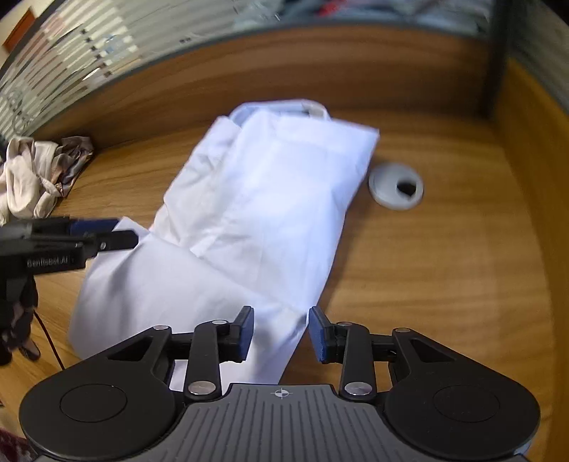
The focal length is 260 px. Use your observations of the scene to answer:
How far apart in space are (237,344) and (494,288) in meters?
0.235

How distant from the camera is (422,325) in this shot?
7.52 inches

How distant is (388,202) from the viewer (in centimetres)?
25.4

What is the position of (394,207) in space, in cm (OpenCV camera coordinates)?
(11.4, -3.8, 24.9)

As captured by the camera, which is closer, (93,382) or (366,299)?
(93,382)

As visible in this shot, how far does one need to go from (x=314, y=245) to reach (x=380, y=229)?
3.07 inches

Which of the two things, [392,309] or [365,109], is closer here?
[392,309]

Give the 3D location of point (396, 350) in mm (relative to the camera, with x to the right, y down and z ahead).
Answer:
(37, 34, 76)

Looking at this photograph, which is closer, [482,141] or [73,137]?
[482,141]

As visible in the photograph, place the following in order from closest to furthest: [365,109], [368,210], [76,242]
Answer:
[76,242], [368,210], [365,109]

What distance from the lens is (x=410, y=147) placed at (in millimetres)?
287

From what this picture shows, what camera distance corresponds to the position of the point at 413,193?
252mm

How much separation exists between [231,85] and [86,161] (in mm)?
375

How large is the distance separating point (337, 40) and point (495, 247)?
1.000 ft

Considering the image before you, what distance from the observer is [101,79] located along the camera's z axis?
1.058ft

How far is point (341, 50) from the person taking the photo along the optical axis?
271mm

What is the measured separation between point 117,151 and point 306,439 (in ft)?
1.869

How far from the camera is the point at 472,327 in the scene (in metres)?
0.177

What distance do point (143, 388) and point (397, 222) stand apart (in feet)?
0.810

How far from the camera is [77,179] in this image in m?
0.437

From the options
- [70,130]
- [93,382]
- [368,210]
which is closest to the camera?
[93,382]

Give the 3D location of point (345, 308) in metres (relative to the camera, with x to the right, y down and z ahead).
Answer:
(0.053, 0.053, 0.213)

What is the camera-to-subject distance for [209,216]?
0.241 metres
